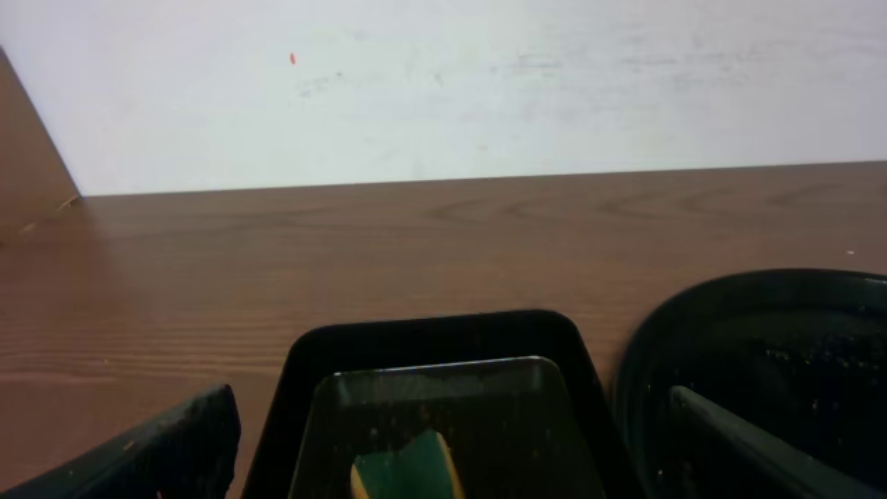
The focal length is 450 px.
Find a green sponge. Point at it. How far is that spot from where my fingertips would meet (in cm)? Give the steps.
Where the fingertips would meet: pixel (441, 409), depth ~ 9.5 cm
Green sponge: pixel (408, 473), depth ~ 22.1 cm
Ahead = object depth - fingertip depth = 22.1 - 9.5 = 12.6 cm
Right of the fingertips ~ -1.8 cm
Down from the fingertips ~ 7.6 cm
Distance = sqrt(ahead**2 + right**2 + down**2) = sqrt(12.6**2 + (-1.8)**2 + 7.6**2) = 14.8 cm
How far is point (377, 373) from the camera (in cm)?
32.2
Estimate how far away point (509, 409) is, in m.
0.289
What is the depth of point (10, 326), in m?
0.399
